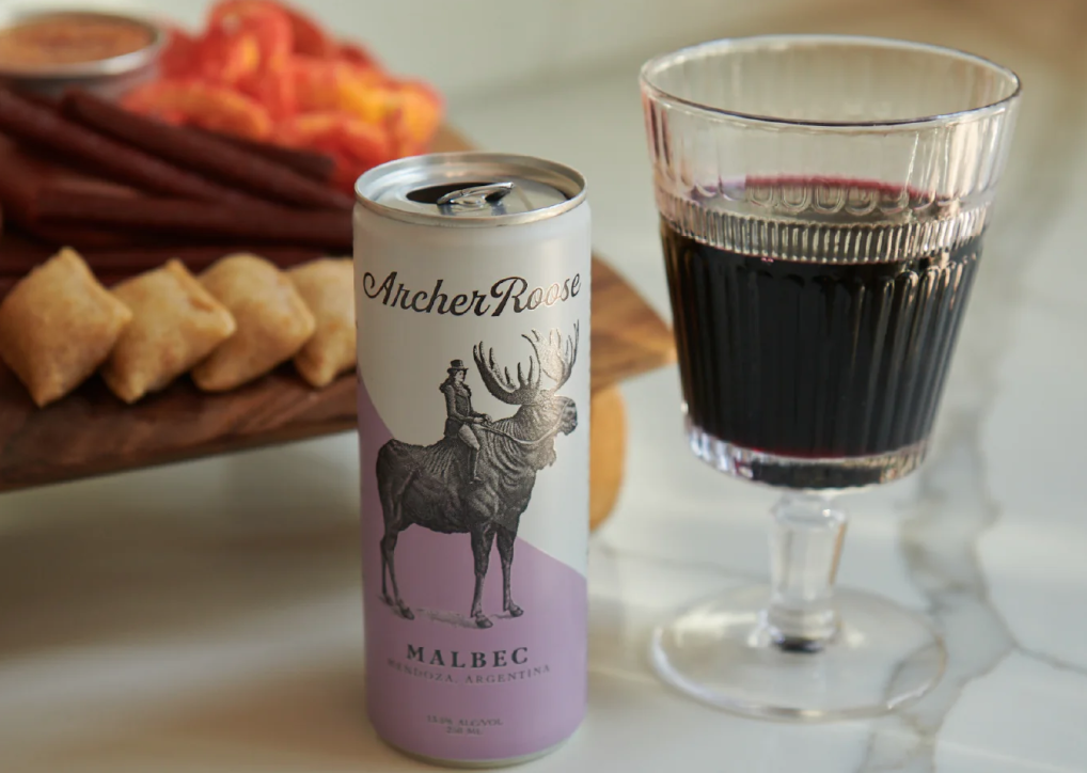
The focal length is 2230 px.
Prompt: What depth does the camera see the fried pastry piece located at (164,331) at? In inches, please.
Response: 22.1

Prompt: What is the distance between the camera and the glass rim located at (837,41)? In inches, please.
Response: 21.9

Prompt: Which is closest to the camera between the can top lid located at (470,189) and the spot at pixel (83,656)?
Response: can top lid located at (470,189)

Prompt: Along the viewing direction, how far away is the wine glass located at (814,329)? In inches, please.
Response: 20.1

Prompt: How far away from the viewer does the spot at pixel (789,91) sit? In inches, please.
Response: 22.2

